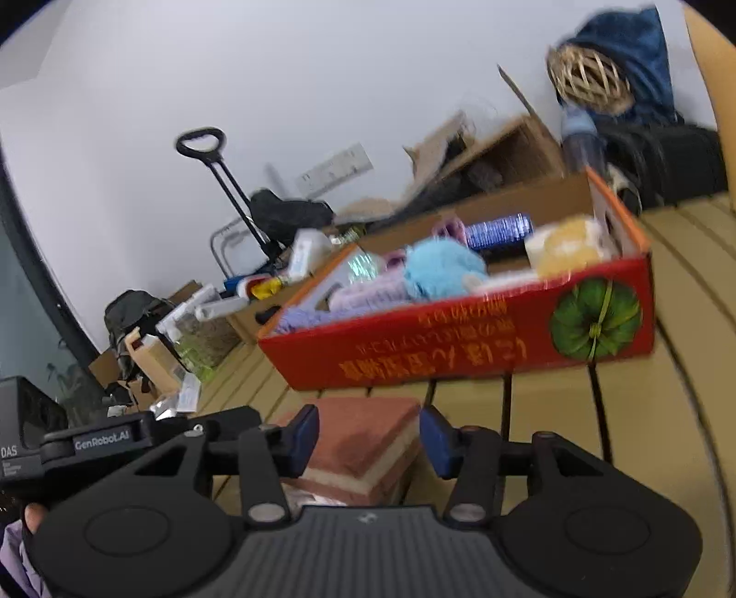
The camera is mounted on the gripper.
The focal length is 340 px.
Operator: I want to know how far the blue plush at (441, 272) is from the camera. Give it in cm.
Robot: 27.8 cm
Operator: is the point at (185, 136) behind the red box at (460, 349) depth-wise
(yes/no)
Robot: Yes
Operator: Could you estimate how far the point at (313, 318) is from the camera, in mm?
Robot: 292 mm
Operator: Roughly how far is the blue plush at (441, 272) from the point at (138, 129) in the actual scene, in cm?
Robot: 149.3 cm
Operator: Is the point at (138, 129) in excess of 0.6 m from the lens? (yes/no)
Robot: Yes
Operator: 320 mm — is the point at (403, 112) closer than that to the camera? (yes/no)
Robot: No
